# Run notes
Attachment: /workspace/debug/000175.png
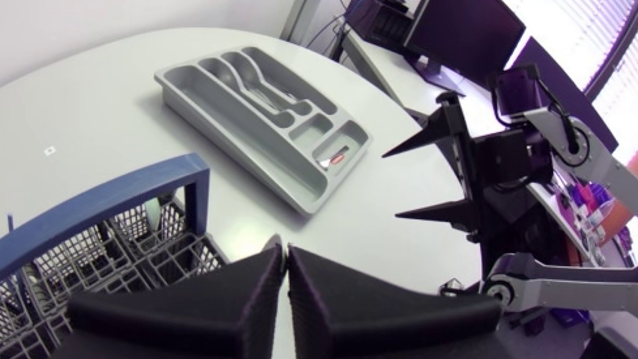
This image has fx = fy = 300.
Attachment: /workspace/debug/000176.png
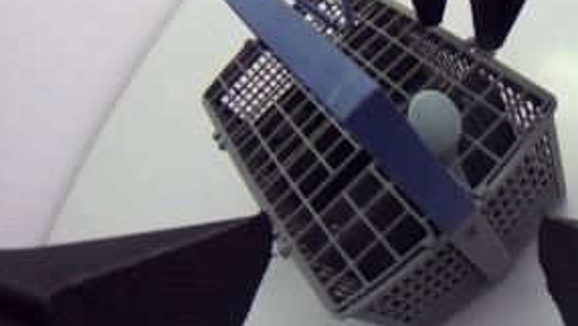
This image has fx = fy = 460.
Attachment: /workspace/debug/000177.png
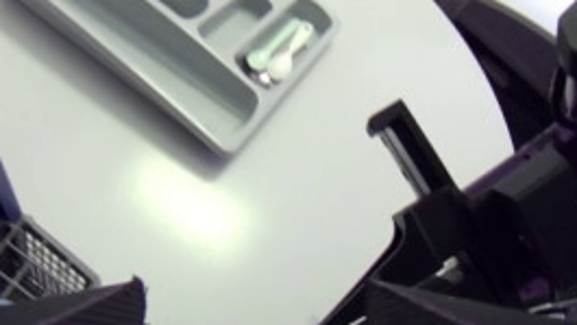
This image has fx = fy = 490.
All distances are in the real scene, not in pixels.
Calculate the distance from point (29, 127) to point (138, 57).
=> 147 mm
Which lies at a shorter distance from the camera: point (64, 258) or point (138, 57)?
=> point (64, 258)
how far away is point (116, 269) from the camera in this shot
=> 389 mm
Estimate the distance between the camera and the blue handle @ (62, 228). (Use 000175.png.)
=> 96 mm
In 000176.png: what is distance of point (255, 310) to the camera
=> 384 mm
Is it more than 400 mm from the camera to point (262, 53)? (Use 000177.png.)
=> yep
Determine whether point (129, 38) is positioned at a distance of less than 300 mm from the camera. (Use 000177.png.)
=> nope
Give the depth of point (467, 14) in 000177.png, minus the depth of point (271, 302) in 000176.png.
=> 1676 mm
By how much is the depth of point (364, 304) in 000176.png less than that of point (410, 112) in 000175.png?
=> 718 mm
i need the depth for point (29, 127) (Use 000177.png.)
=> 417 mm
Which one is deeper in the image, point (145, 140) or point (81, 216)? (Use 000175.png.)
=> point (145, 140)
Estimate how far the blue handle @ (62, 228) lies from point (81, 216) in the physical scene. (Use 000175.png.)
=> 12 mm
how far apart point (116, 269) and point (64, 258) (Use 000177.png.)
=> 128 mm
